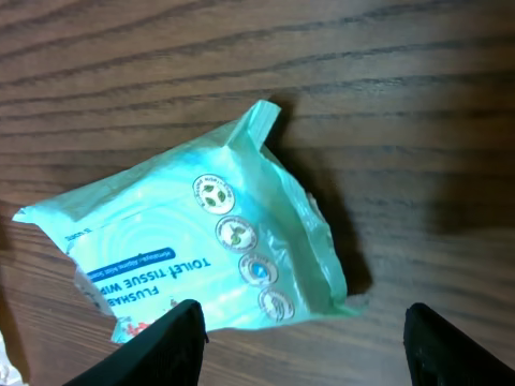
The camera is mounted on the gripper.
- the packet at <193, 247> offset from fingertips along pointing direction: 2.6 centimeters.
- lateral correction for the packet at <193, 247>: Left.
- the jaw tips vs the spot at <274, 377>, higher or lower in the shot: Higher.
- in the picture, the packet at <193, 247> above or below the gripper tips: Above.
